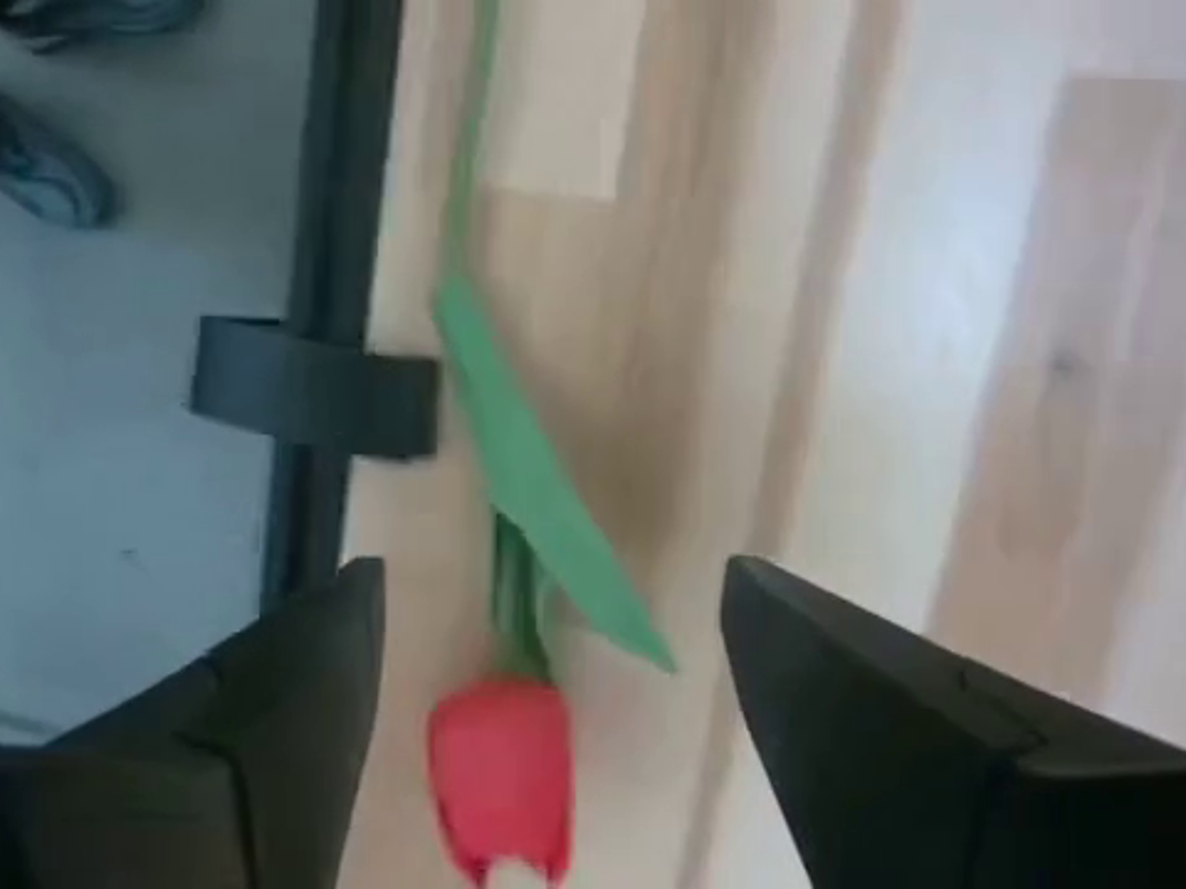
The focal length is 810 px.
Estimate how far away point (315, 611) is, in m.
0.086
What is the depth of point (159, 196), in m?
0.199
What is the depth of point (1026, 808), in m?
0.056
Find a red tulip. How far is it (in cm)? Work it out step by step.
Position in the image: (502, 766)
Opposite edges: (434, 784), (572, 779)
Size in pixels = sqrt((572 - 434)^2 + (784 - 779)^2) = 138 px
Physical size ≈ 3.1 cm
Depth = focal length * physical size / size in pixels = 810 * 3.1 / 138 = 18.2 cm
